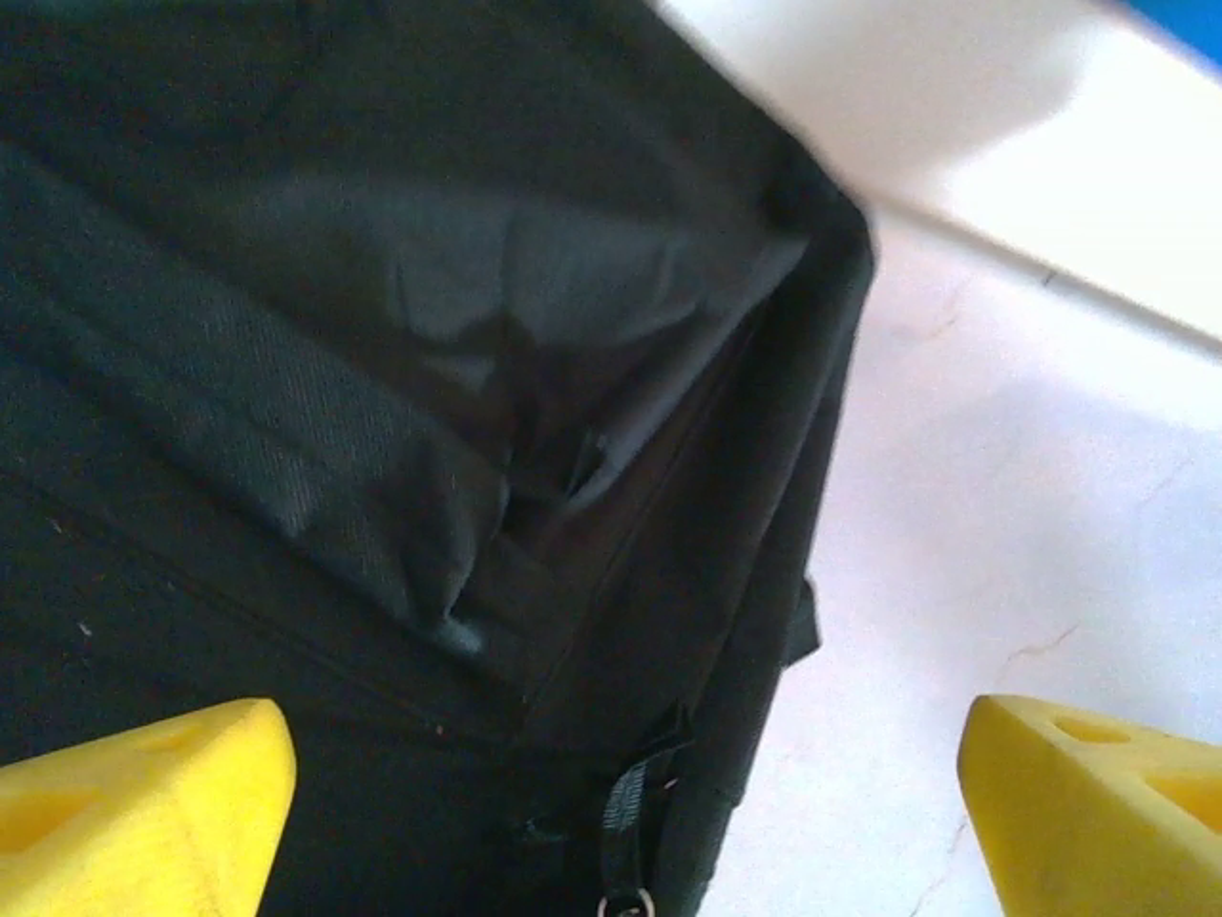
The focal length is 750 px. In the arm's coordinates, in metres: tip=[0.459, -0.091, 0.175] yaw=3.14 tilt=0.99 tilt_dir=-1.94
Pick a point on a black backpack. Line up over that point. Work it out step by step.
Black backpack: pixel (426, 319)
Spot straight below the gripper: (406, 778)
Offset right in the picture ≈ -0.016 m, after correcting for the viewing angle (in raw pixels, the point is right of the landing spot)
Offset up in the picture ≈ 0.109 m
Picture right, in the arm's axes = (cos(yaw), sin(yaw)) = (cos(3.14), sin(3.14)) = (-1.000, 0.002)
Picture up, in the arm's axes = (-sin(yaw), cos(yaw)) = (-0.002, -1.000)
Move = offset right × picture right + offset up × picture up = -0.016 × (-1.000, 0.002) + 0.109 × (-0.002, -1.000) = (0.016, -0.109) m
Goal = tip + move = (0.459, -0.091) + (0.016, -0.109) = (0.475, -0.200) m
Length of the move = √(0.016² + (-0.109)²) = 0.110 m
Lined up already (within 0.02 m)? 0.110 ≥ 0.02, so no
